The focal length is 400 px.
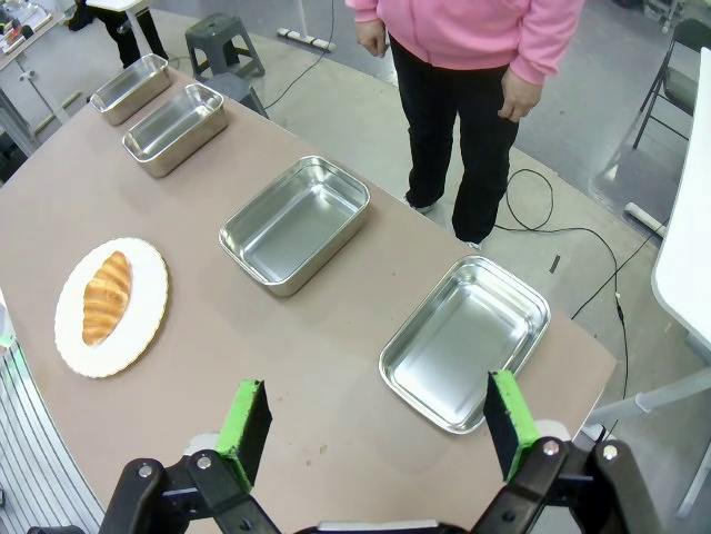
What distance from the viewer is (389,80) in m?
2.078

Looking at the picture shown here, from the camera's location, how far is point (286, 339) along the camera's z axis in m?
0.490

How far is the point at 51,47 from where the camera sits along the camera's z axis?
8.786 feet

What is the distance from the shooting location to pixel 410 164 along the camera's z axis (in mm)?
1787

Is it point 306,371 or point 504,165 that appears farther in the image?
point 504,165

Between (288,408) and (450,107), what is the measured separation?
946 mm

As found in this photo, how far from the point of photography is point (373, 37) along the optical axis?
823 millimetres

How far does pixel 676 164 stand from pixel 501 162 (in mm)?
1518

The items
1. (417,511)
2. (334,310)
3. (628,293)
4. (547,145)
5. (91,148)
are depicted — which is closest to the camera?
(417,511)

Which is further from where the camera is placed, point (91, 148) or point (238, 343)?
point (91, 148)

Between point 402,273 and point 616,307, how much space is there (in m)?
1.309

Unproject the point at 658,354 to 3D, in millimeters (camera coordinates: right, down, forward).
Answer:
(1204, 316, 1259)

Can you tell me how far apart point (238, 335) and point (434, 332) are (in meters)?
0.247

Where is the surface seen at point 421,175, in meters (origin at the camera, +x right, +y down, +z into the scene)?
(0.234, -0.358, 1.400)

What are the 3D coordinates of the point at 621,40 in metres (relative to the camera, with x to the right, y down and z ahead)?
(2.050, -1.809, 2.228)

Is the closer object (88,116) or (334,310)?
(334,310)

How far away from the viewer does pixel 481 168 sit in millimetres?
1105

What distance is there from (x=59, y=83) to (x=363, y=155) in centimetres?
255.8

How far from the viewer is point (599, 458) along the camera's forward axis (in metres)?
0.080

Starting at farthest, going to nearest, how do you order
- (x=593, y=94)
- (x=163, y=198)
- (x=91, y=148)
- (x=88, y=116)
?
1. (x=593, y=94)
2. (x=88, y=116)
3. (x=91, y=148)
4. (x=163, y=198)

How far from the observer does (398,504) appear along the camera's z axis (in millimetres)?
391

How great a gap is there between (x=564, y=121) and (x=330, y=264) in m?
1.921

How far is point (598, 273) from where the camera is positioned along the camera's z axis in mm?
1451
